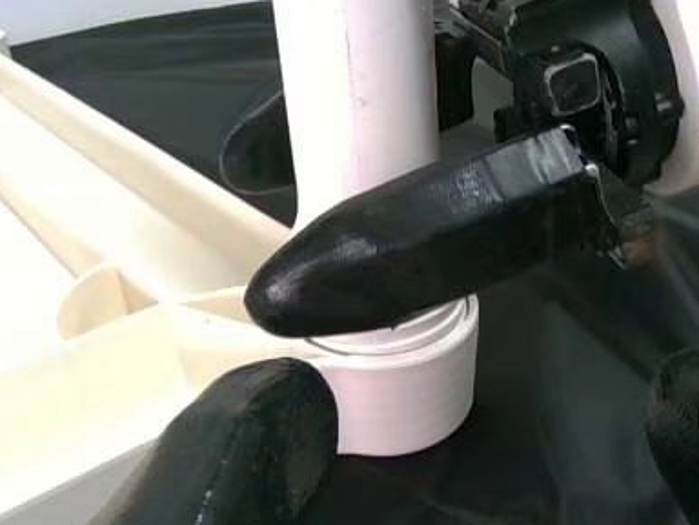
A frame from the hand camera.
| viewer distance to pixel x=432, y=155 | 182 mm. |
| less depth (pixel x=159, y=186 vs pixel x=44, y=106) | Pixel x=159, y=186. |
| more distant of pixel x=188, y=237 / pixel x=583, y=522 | Pixel x=188, y=237. |
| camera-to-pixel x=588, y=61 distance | 151 mm. |
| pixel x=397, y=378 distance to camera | 189 mm. |
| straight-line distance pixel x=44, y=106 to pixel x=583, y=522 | 345 mm. |
